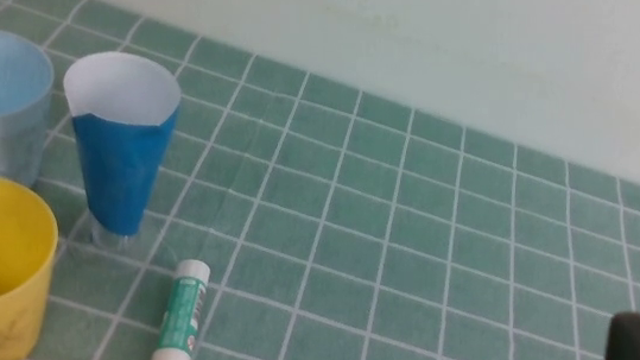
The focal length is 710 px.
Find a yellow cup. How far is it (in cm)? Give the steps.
Location: (25, 221)
Edges: (26, 188), (26, 355)
Span in pixels = 355 - 188 = 167 px
Actual span ≈ 8.7 cm
Distance from the camera = focal length × actual span / span in pixels = 710 × 8.7 / 167 = 37.0 cm
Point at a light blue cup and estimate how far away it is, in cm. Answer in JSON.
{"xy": [23, 64], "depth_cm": 42.7}
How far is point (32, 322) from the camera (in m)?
0.35
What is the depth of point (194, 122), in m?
0.54
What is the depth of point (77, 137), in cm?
36.8
